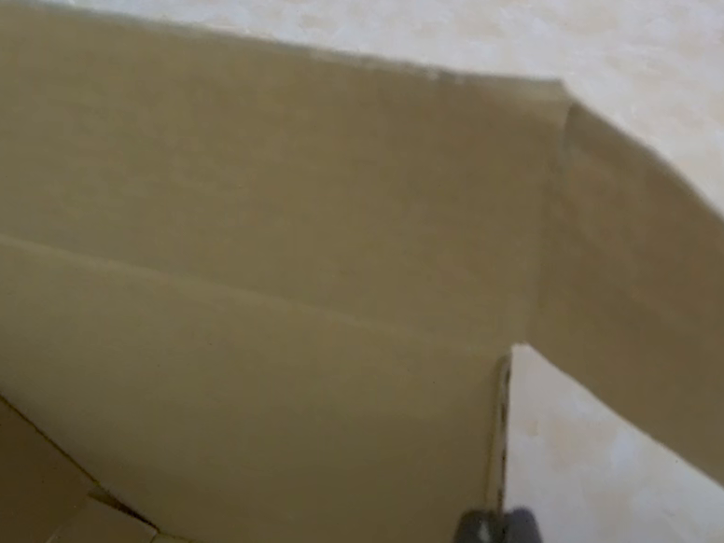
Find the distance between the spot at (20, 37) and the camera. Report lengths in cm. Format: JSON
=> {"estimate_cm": 7.1}
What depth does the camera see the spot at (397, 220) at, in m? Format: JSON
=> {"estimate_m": 0.073}
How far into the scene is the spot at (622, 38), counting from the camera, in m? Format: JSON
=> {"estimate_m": 0.429}
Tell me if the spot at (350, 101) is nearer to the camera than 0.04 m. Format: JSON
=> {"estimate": false}
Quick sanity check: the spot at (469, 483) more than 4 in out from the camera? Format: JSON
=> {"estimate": true}
